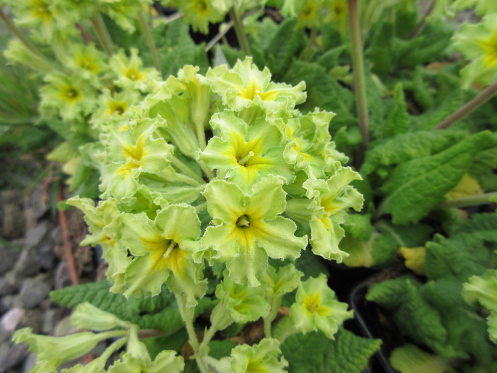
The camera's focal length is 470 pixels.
From this photo, how wide is the green flower near x=249, y=228? [mm] A rough figure will do.
Approx. 26 mm.
Find the distance between the pebble near x=32, y=293 and the green stem near x=150, y=41. [mm] A rough figure will do.
Approx. 155 mm.
Give your best guess for how wide the green stem near x=150, y=41 is. [mm] A rough figure will do.
Approx. 3 mm.
Could you tell me the width of the pebble near x=32, y=293? [mm] A rough figure will do.
Approx. 15 mm.
Check the length of the yellow flower center near x=256, y=92. [mm] A rough figure will do.
Approx. 12 mm.
